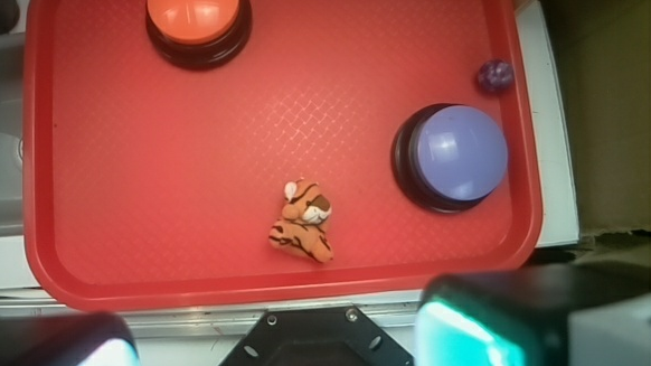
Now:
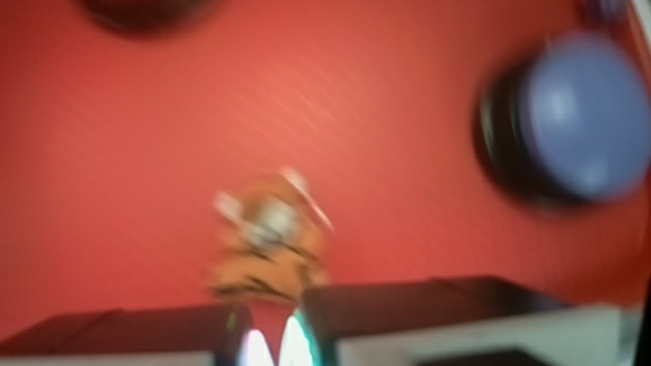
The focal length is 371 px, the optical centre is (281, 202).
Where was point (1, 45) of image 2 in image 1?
[100, 63]
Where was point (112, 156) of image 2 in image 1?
[165, 144]
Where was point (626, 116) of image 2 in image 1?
[487, 155]
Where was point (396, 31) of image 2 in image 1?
[352, 88]
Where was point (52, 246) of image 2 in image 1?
[119, 195]
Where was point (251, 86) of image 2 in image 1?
[257, 112]
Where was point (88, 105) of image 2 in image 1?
[154, 110]
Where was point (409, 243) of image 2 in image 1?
[345, 221]
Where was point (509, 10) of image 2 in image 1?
[429, 81]
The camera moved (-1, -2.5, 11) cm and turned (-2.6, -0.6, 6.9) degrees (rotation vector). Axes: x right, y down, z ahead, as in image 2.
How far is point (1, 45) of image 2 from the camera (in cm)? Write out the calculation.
Match in image 1: (100, 63)
Lens distortion: too large to triangulate
Depth ≈ 18.3 cm
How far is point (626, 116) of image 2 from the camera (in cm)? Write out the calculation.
Match in image 1: (487, 155)
Lens distortion: too large to triangulate
Depth ≈ 15.5 cm
